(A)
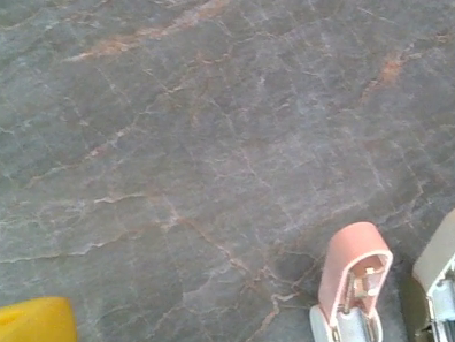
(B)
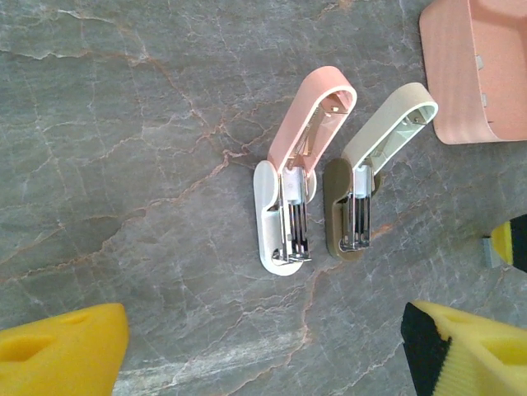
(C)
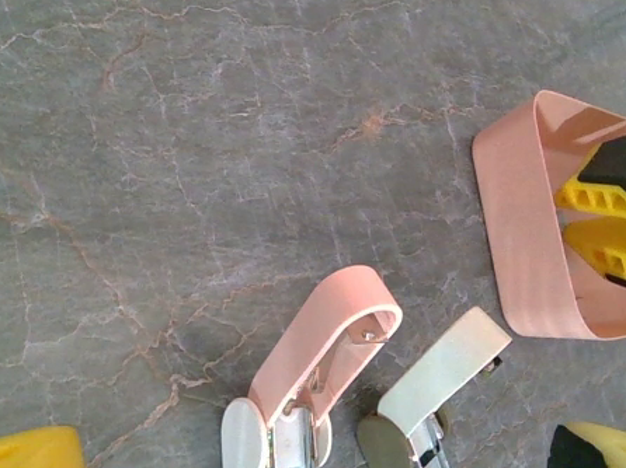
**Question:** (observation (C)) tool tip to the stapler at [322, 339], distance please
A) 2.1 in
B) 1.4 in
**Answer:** A)

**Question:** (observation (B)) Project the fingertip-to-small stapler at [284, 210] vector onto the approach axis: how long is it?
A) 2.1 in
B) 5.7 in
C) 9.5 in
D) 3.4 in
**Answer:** D)

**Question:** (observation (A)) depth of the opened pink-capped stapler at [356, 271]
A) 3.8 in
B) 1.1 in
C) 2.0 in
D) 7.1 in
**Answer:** D)

